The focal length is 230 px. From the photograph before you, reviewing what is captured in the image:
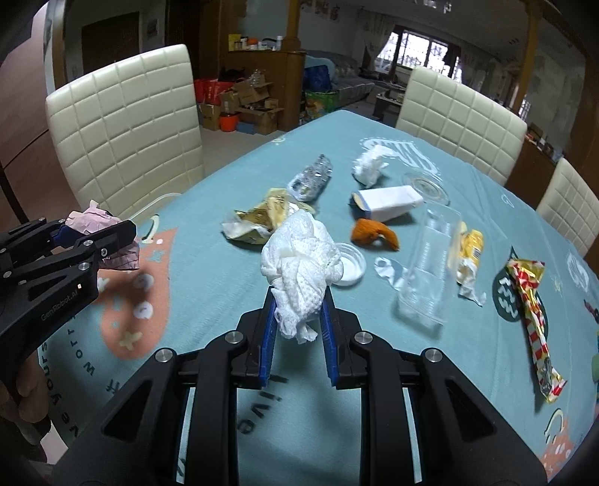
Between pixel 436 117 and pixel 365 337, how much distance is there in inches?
26.92

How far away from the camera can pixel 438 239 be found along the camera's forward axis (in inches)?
9.69

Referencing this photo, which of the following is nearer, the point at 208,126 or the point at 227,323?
the point at 227,323

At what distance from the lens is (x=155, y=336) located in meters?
0.142

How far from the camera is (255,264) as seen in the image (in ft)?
0.656

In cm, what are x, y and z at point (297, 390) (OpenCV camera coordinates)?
(-0.1, 10.2, 13.3)

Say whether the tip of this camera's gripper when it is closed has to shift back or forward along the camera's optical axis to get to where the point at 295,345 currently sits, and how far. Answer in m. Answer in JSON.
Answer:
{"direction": "forward", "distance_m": 0.026}

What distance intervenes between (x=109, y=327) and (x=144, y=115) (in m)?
0.503

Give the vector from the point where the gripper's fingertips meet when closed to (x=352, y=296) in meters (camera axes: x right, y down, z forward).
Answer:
(0.044, 0.011, 0.058)

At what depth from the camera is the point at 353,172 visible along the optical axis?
31.6 cm

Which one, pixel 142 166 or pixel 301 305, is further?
pixel 142 166

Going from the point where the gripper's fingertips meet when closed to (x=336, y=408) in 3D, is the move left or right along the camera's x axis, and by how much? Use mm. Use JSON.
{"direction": "right", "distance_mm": 24}

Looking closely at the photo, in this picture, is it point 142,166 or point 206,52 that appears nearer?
point 142,166

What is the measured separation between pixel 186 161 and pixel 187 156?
1.5cm

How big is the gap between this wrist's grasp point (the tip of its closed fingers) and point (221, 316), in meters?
0.073

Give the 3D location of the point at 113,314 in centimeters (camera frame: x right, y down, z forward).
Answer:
(-16.1, 6.4, 14.5)

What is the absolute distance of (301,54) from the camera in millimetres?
1609

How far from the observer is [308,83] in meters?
2.176

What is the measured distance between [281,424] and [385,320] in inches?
4.53

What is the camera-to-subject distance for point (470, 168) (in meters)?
0.426

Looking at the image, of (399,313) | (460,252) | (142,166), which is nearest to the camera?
(399,313)

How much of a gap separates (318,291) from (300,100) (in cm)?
239.7

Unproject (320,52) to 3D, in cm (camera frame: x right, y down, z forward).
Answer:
(37.1, -327.4, 302.1)

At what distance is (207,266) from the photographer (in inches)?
7.56

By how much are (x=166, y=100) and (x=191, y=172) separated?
0.780ft

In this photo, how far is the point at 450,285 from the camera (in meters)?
0.202

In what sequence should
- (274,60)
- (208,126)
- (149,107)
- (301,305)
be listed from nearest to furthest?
1. (301,305)
2. (149,107)
3. (274,60)
4. (208,126)
